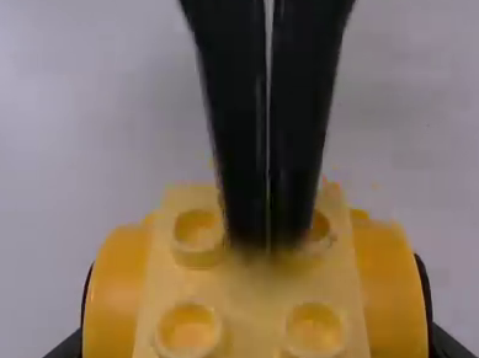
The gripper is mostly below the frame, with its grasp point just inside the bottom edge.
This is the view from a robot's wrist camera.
**How far would my fingertips travel in a straight line to get to the pale block near <251, 356>?**
About 0.032 m.

